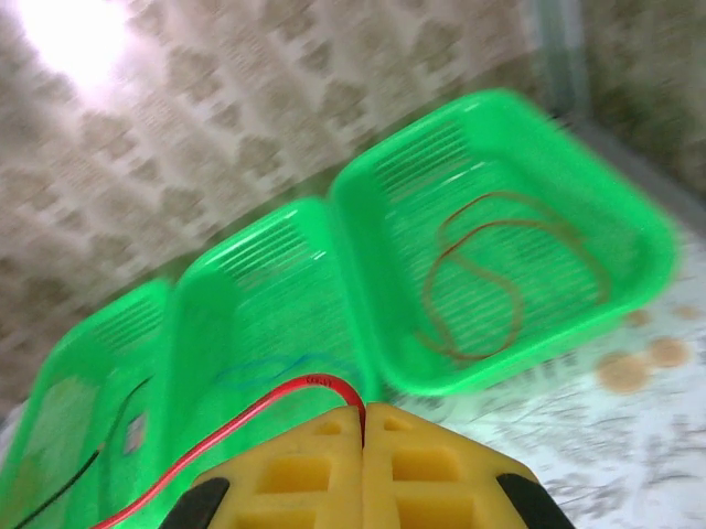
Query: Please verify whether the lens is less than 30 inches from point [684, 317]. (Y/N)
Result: Y
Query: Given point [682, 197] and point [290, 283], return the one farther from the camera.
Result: point [290, 283]
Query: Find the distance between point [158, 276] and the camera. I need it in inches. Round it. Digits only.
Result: 28
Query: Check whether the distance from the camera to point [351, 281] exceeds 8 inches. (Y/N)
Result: Y
